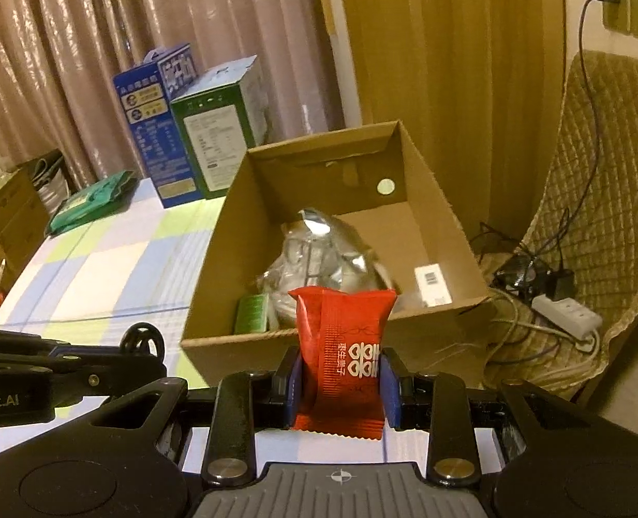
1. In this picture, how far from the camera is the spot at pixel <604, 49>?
From the look of it, the spot at pixel <604, 49> is 53.5 cm from the camera.
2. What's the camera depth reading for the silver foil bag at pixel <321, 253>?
Along the camera's viewing axis, the silver foil bag at pixel <321, 253> is 39.2 cm out.
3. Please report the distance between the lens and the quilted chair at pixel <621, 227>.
Along the camera's viewing axis, the quilted chair at pixel <621, 227> is 54.0 cm out.
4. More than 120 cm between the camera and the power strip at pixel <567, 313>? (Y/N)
N
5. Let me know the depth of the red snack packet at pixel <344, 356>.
From the look of it, the red snack packet at pixel <344, 356> is 13.8 cm from the camera.
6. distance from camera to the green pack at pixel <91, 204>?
The estimated depth of the green pack at pixel <91, 204> from the camera is 74.0 cm.
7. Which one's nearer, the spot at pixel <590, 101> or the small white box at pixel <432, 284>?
Of the spot at pixel <590, 101> and the small white box at pixel <432, 284>, the lower depth value goes to the small white box at pixel <432, 284>.
